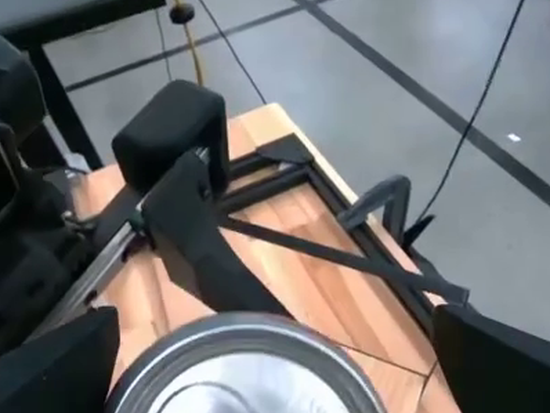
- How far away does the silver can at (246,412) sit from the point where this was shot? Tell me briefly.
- Maybe 82 mm.
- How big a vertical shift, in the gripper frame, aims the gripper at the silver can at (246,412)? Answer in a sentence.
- Nudge it 2 mm down.
